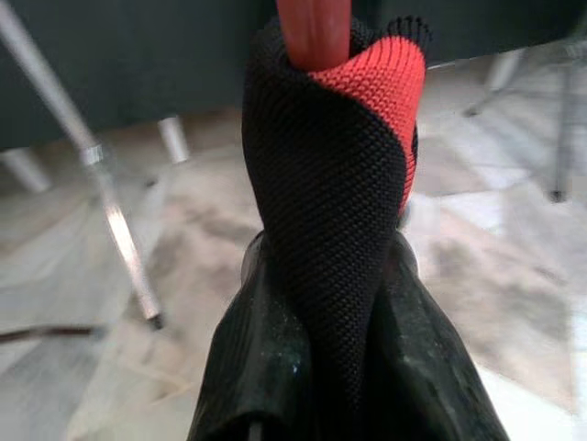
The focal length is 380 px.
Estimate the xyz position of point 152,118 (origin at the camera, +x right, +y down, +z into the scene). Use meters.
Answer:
(-0.350, -0.239, 0.885)

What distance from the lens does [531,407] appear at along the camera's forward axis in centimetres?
68.6

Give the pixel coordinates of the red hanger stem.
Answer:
[314,27]

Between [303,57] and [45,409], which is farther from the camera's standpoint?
[45,409]

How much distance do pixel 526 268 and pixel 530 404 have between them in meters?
0.302

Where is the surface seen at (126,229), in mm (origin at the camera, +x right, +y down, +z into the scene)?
(-336, 21, 716)

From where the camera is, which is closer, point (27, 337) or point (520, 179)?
point (27, 337)

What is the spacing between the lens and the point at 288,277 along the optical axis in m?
0.060

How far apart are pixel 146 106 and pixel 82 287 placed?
0.444 metres

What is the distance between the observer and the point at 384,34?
0.061 meters

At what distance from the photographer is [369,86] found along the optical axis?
5.4 cm

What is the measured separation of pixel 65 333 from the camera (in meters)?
0.733

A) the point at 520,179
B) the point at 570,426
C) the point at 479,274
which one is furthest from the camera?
the point at 520,179

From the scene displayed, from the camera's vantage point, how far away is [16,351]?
775 mm

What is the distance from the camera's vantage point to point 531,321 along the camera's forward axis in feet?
2.585

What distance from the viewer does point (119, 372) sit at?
745mm

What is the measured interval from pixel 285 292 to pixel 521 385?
0.843 meters

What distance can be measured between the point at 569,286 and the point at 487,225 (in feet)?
0.704
